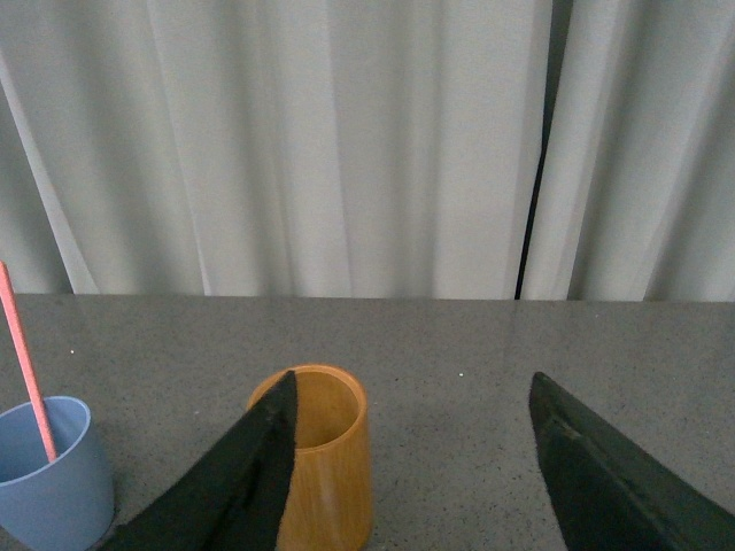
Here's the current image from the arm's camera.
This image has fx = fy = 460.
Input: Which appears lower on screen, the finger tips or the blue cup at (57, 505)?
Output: In the shot, the blue cup at (57, 505) appears lower than the finger tips.
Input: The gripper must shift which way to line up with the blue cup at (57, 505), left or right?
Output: Easy: left.
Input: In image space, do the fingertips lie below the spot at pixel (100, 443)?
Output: No.
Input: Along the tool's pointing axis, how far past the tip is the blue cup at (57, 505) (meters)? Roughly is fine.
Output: Roughly 0.11 meters.
